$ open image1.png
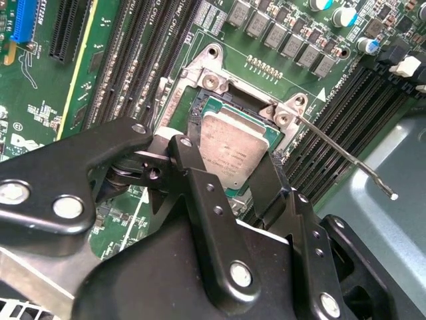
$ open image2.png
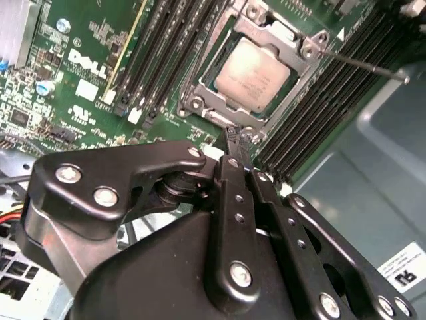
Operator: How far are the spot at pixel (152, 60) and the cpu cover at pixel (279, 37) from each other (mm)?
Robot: 84
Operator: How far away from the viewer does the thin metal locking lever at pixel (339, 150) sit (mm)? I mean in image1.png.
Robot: 118
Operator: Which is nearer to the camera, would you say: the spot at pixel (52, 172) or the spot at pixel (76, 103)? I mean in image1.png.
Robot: spot at pixel (52, 172)
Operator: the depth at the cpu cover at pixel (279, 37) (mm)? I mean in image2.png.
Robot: 169
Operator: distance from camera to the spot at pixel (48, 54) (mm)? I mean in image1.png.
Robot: 124
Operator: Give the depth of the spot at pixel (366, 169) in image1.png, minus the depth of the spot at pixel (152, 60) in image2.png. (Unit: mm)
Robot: -72
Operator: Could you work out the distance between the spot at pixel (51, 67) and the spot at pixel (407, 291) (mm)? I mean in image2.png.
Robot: 247
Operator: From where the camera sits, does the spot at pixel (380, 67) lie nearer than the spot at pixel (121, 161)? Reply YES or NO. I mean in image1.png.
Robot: NO
